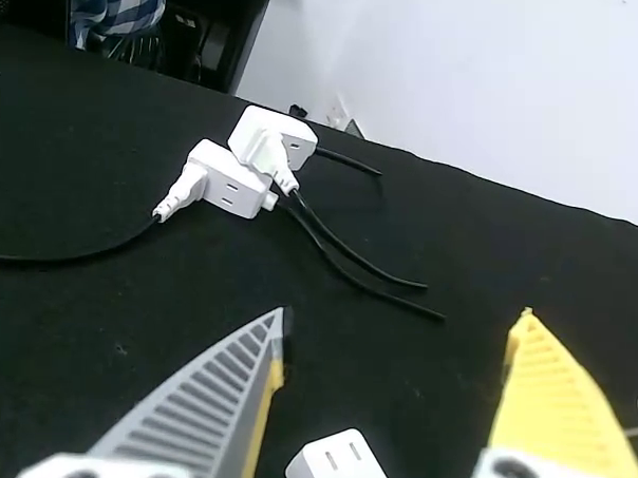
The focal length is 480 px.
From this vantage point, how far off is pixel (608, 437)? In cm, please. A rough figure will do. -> ~8 cm.
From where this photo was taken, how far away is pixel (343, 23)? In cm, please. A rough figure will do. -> ~142 cm.
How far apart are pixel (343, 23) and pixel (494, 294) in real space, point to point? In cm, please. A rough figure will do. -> ~126 cm.
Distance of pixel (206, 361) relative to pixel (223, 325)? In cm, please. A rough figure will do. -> ~13 cm.
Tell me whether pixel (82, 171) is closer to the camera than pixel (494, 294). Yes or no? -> Yes.
